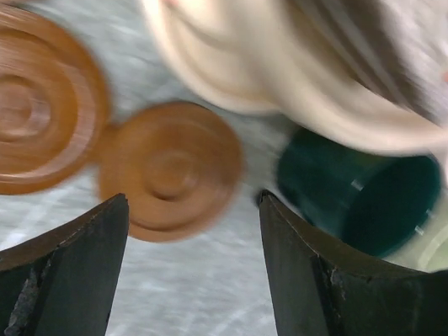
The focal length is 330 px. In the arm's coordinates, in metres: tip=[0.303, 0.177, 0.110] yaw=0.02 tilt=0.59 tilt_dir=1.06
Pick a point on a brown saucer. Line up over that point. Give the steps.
Brown saucer: at (175, 162)
Where the gripper would land: (157, 142)
Gap right in the image ≈ 0.013 m
Gap up in the image ≈ -0.017 m
Image right, in the arm's axes = (cos(yaw), sin(yaw)) = (cos(0.02), sin(0.02)) = (1.000, 0.020)
Image up, in the arm's axes = (-sin(yaw), cos(yaw)) = (-0.020, 1.000)
Move = gap right × image right + gap up × image up = 0.013 × (1.000, 0.020) + (-0.017) × (-0.020, 1.000) = (0.013, -0.017) m
New position = tip + move = (0.303, 0.177) + (0.013, -0.017) = (0.316, 0.160) m
Length of the move = √(0.013² + (-0.017)²) = 0.021 m
Lined up already (within 0.02 m)? 0.021 ≥ 0.02, so no
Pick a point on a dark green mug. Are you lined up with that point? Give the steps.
Dark green mug: at (371, 200)
Where the gripper would land: (157, 142)
Gap right in the image ≈ 0.170 m
Gap up in the image ≈ -0.059 m
Image right, in the arm's axes = (cos(yaw), sin(yaw)) = (cos(0.02), sin(0.02)) = (1.000, 0.020)
Image up, in the arm's axes = (-sin(yaw), cos(yaw)) = (-0.020, 1.000)
Move = gap right × image right + gap up × image up = 0.170 × (1.000, 0.020) + (-0.059) × (-0.020, 1.000) = (0.171, -0.056) m
New position = tip + move = (0.303, 0.177) + (0.171, -0.056) = (0.474, 0.121) m
Length of the move = √(0.171² + (-0.056)²) = 0.180 m
Lined up (within 0.02 m)? 0.180 ≥ 0.02, so no
